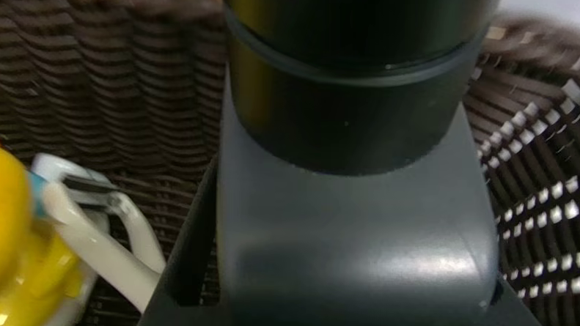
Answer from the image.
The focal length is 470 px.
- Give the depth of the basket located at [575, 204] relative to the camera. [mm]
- Its depth is about 152 millimetres.
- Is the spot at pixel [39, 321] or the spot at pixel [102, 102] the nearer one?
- That's the spot at pixel [39, 321].
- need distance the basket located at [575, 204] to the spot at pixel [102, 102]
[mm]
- Estimated: 174 millimetres.
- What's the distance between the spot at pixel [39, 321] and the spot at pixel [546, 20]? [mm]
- 189 millimetres or so.
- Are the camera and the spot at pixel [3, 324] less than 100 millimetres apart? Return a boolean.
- False
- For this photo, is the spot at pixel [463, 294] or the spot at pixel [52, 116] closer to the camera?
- The spot at pixel [463, 294] is in front.
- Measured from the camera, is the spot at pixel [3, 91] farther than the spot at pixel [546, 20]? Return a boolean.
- True
